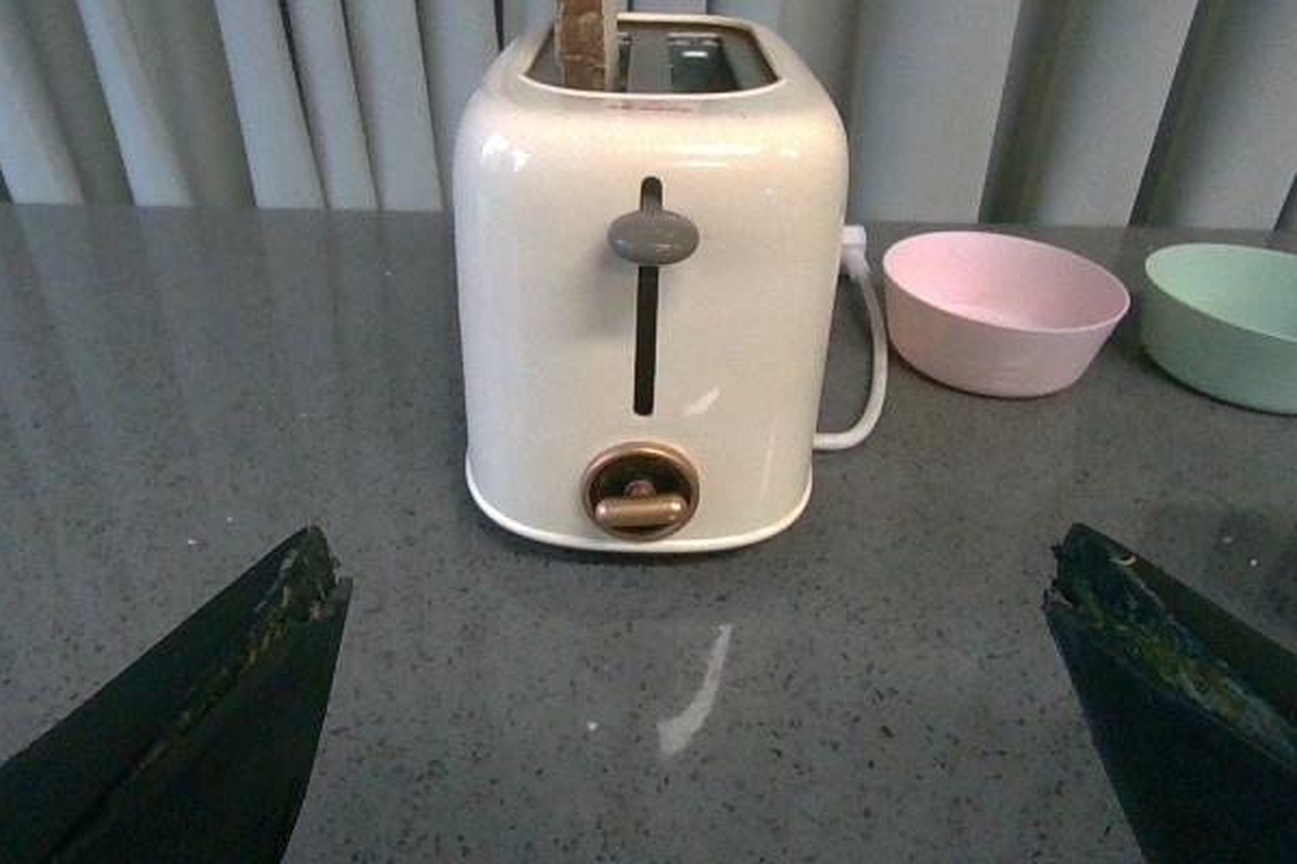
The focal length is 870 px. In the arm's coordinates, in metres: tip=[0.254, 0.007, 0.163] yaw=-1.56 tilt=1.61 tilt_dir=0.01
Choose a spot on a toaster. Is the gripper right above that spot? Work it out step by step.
Toaster: pixel (650, 226)
Spot straight below the gripper: below the picture
Error right in the picture ≈ 0.003 m
Error up in the picture ≈ 0.138 m
Picture right, in the arm's axes = (cos(yaw), sin(yaw)) = (cos(-1.56), sin(-1.56)) = (0.011, -1.000)
Picture up, in the arm's axes = (-sin(yaw), cos(yaw)) = (1.000, 0.011)
Move = error right * picture right + error up * picture up = 0.003 * (0.011, -1.000) + 0.138 * (1.000, 0.011) = (0.138, -0.001) m
Target = tip + move = (0.254, 0.007) + (0.138, -0.001) = (0.392, 0.006) m
Length of the move = sqrt(0.138^2 + (-0.001)^2) = 0.138 m
Lined up (within 0.02 m)? 0.138 >= 0.02, so no
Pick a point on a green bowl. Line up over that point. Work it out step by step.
Green bowl: pixel (1250, 354)
Spot straight below the gripper: below the picture
Error right in the picture ≈ 0.298 m
Error up in the picture ≈ 0.276 m
Picture right, in the arm's axes = (cos(yaw), sin(yaw)) = (cos(-1.56), sin(-1.56)) = (0.011, -1.000)
Picture up, in the arm's axes = (-sin(yaw), cos(yaw)) = (1.000, 0.011)
Move = error right * picture right + error up * picture up = 0.298 * (0.011, -1.000) + 0.276 * (1.000, 0.011) = (0.279, -0.295) m
Target = tip + move = (0.254, 0.007) + (0.279, -0.295) = (0.533, -0.288) m
Length of the move = sqrt(0.279^2 + (-0.295)^2) = 0.406 m
Lined up before the move (within 0.02 m)? 0.406 >= 0.02, so no
